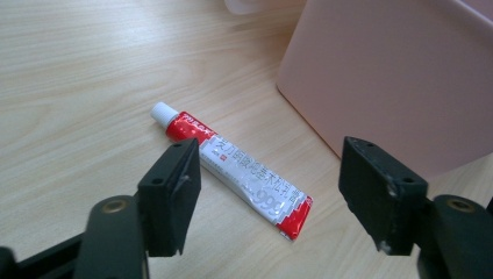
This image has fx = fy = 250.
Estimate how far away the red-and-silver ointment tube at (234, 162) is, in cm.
17.2
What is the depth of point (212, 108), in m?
0.208
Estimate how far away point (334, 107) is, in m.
0.191
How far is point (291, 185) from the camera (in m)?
0.173
